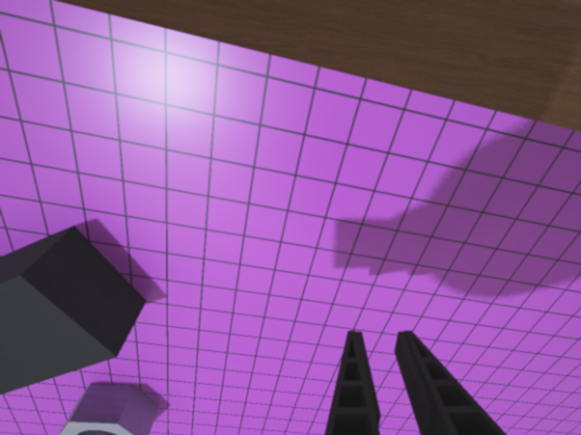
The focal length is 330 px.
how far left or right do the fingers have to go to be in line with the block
10.3 centimetres to the left
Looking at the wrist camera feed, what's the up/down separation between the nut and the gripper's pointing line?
7.4 centimetres down
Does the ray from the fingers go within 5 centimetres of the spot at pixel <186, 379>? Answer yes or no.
No
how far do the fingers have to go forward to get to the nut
2.4 centimetres
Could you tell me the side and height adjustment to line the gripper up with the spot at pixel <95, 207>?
9.9 centimetres to the left; 3.5 centimetres up
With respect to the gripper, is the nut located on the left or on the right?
Left
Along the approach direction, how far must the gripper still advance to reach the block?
0.5 centimetres
